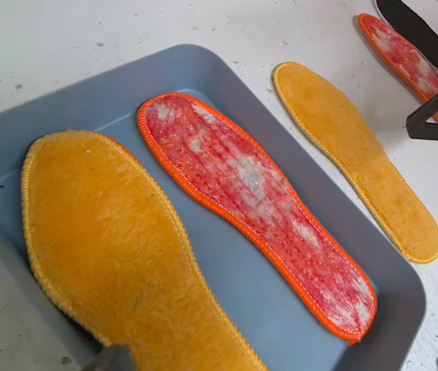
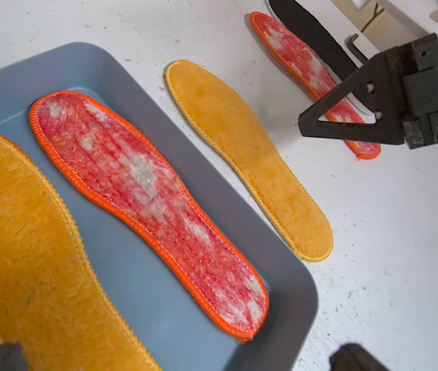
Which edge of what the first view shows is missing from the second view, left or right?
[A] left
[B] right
A
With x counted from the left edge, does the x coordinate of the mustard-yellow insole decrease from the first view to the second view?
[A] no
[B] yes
B
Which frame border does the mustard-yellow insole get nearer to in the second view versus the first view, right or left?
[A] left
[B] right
A
